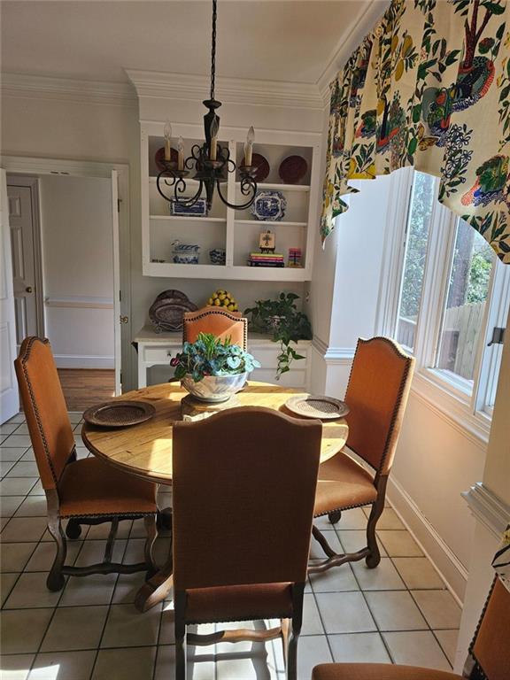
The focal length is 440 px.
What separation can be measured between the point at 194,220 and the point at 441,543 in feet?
8.88

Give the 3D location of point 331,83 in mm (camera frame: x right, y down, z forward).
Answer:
(506, -1693, 2916)

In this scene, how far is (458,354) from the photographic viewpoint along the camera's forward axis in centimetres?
218

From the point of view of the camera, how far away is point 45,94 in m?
3.40

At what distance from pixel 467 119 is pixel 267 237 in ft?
7.59

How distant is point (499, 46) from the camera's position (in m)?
1.27

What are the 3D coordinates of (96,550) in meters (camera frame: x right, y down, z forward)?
(-0.77, 1.02, 2.15)

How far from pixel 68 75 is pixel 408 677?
13.0 feet

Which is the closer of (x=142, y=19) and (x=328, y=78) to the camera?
(x=142, y=19)

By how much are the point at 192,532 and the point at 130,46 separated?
9.36ft

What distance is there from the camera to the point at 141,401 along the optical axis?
2072 mm

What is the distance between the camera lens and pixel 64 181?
4.93 metres

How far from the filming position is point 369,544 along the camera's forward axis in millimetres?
2072

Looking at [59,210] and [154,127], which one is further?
[59,210]

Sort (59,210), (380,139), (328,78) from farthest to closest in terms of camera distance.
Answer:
(59,210) → (328,78) → (380,139)

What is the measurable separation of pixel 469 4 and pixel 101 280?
4.58m

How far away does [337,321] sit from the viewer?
9.84 feet

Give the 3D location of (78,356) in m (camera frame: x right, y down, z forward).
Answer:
(-2.15, 0.20, 5.37)

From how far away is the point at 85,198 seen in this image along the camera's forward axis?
5.03 m

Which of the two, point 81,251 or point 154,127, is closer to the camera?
point 154,127

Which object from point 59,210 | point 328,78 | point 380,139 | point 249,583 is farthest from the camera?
point 59,210

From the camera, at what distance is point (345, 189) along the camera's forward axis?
8.25 ft

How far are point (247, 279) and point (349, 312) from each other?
3.07ft
